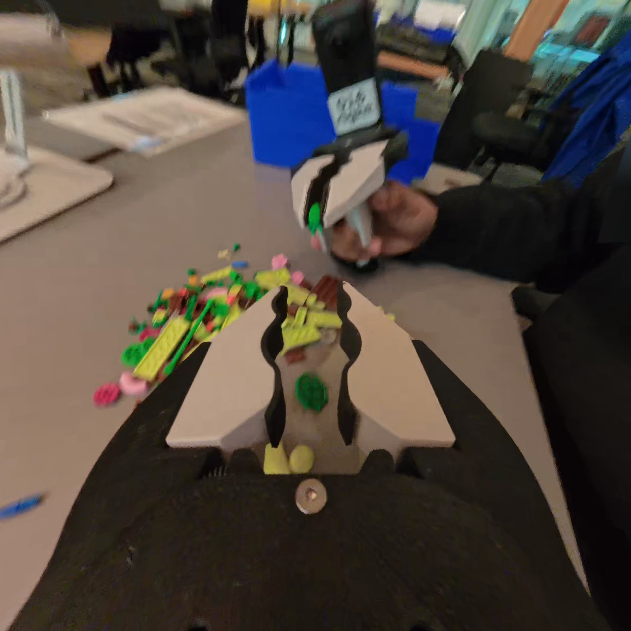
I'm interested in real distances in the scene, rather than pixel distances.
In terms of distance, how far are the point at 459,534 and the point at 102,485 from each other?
7.0 cm

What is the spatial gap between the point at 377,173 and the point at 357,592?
0.600 ft

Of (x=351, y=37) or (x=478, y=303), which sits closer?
(x=351, y=37)

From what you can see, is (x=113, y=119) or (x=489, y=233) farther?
(x=113, y=119)

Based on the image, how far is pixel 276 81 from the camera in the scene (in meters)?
0.504

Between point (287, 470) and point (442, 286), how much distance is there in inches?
10.22

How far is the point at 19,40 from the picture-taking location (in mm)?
205

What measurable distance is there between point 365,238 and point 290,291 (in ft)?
0.303

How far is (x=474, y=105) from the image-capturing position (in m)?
1.990

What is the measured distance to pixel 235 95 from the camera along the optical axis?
1.922 meters

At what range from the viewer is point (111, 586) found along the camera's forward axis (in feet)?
0.131

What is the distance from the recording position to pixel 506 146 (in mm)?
1585

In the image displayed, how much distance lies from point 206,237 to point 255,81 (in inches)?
11.04

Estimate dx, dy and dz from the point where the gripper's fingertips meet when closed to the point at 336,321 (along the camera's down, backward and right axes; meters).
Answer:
(0.020, -0.094, 0.019)

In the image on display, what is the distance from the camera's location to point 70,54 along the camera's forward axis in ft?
0.789

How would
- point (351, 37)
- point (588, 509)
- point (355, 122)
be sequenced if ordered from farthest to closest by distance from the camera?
point (355, 122) → point (351, 37) → point (588, 509)

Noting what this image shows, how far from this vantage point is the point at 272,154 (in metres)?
0.430

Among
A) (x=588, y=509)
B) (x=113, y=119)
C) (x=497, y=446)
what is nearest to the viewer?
(x=497, y=446)

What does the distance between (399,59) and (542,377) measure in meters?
1.580

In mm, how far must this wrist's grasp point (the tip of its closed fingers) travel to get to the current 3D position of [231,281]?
146

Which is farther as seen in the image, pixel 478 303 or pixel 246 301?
pixel 478 303

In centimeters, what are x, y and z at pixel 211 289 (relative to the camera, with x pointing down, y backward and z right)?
(-2.6, -25.9, -10.2)

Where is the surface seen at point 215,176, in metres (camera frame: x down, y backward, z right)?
(-0.207, -0.395, -0.149)

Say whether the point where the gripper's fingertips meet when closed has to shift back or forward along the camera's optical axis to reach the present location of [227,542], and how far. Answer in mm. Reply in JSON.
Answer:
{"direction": "back", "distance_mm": 108}

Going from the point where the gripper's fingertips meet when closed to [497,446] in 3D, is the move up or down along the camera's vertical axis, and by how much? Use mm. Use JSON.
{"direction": "down", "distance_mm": 45}

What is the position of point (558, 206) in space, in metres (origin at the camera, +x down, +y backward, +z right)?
(-0.128, -0.311, 0.285)

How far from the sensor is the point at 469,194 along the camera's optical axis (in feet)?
1.017
